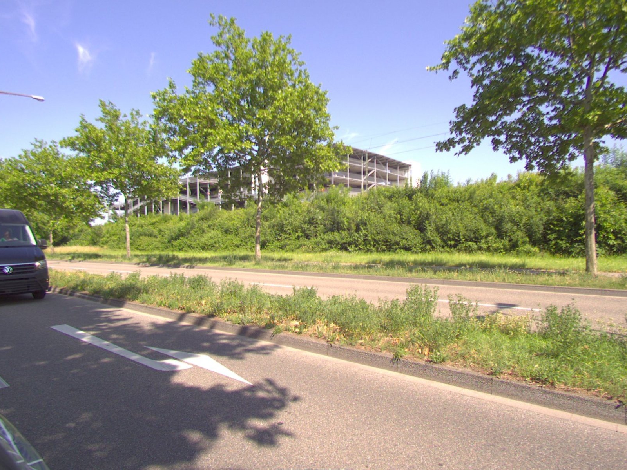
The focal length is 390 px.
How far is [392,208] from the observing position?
31.4 meters

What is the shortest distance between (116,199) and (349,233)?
19.9 m

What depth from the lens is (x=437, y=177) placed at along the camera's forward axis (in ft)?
110

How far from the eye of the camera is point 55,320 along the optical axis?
7.85 m

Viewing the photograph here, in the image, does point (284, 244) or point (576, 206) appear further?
point (284, 244)

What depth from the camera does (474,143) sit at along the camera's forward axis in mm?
14529

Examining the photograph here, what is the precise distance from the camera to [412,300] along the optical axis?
30.3ft

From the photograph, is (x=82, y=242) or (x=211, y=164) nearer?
(x=211, y=164)

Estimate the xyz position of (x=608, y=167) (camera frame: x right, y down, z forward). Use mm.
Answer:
(17751, -3983, 23532)

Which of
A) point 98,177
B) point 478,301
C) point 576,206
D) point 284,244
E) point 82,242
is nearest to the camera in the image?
point 478,301

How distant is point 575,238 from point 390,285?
14335 mm

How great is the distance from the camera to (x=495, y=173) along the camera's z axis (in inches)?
1237

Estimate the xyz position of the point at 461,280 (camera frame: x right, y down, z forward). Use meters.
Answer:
(4.54, 1.36, 12.04)

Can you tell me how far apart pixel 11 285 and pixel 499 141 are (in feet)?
55.3

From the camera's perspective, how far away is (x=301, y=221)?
130 ft

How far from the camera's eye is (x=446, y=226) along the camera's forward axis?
84.4 feet

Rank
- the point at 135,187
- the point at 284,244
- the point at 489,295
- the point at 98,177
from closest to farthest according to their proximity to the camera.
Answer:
the point at 489,295
the point at 98,177
the point at 135,187
the point at 284,244

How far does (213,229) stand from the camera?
163 ft

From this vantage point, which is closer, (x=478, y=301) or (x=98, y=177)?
(x=478, y=301)

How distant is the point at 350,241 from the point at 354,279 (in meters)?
14.9

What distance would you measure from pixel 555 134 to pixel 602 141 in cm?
142

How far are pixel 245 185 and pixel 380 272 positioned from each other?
12.1 metres

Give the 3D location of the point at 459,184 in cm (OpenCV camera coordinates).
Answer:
(1137, -379, 3029)
